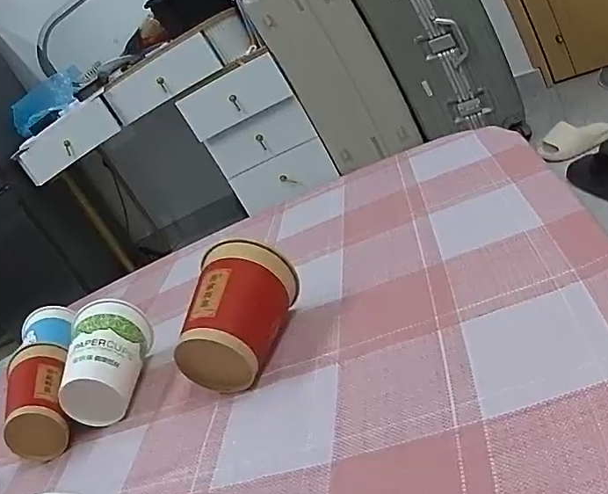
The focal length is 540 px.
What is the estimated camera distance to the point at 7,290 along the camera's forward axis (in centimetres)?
204.3

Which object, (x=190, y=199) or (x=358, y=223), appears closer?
(x=358, y=223)

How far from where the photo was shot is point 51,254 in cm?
196.7

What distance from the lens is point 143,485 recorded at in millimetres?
296

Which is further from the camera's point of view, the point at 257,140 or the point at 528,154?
the point at 257,140

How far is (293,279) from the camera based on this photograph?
0.379m

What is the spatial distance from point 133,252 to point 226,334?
2069 mm

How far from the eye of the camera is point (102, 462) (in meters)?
0.339

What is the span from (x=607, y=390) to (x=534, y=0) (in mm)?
2182

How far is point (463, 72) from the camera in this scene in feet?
5.135

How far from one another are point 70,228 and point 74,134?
0.490 metres

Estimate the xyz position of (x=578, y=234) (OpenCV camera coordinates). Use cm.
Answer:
(17.8, -1.7, 31.9)

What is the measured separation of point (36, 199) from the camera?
1.948 metres

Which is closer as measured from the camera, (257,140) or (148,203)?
(257,140)

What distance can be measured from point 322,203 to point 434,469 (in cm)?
38.3

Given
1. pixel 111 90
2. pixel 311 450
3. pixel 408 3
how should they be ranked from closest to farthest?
pixel 311 450, pixel 408 3, pixel 111 90

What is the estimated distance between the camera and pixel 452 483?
207 mm

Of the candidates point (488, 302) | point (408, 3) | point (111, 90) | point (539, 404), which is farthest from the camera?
point (111, 90)

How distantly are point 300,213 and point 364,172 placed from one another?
0.088 m

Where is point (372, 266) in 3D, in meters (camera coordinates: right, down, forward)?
(0.052, 0.014, 0.403)

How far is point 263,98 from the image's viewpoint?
1694 mm

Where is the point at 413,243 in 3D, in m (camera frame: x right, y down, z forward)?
(0.084, -0.005, 0.409)

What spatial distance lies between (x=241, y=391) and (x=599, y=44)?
230.0cm
